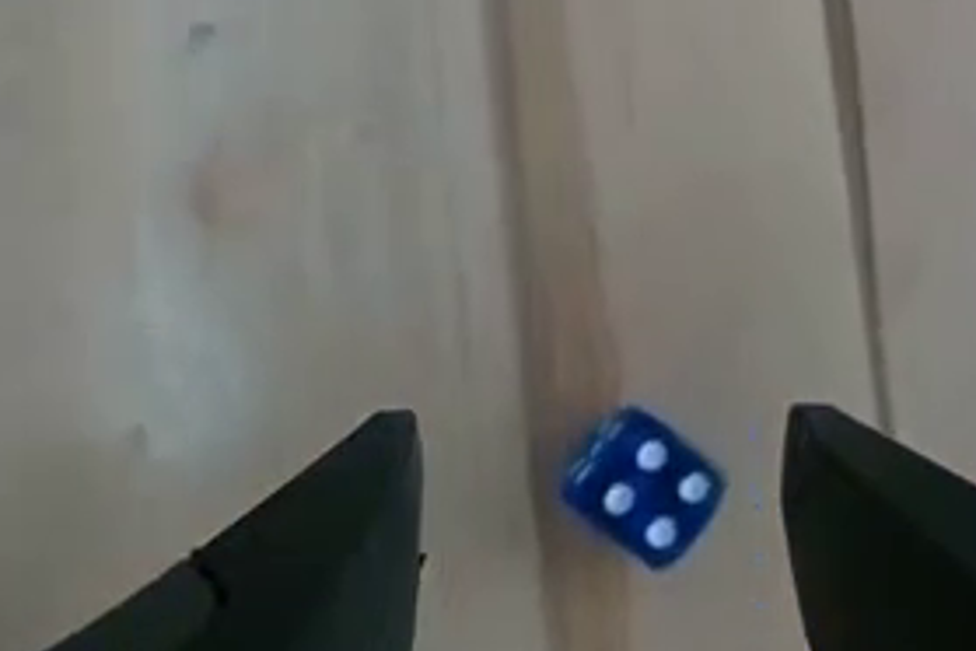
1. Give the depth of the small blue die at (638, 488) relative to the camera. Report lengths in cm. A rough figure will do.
13 cm
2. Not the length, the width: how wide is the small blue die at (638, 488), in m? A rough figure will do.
0.02 m
